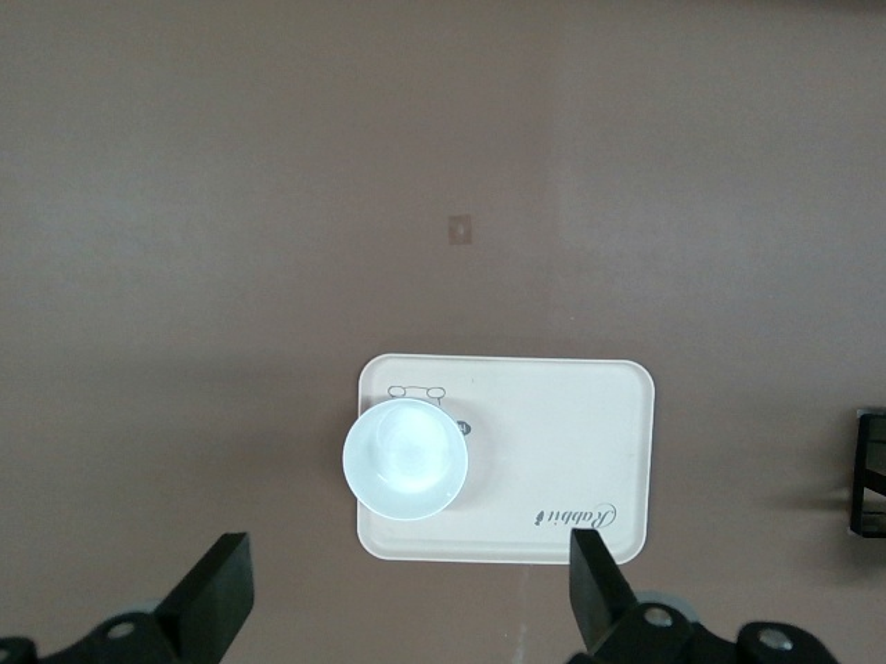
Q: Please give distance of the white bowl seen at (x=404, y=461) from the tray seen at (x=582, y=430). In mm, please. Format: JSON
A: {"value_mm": 188}
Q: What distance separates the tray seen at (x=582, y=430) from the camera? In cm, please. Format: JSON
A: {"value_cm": 56.3}
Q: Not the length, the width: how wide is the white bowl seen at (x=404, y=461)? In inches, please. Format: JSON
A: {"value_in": 4.7}
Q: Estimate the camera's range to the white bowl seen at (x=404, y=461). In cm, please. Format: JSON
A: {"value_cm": 55.1}
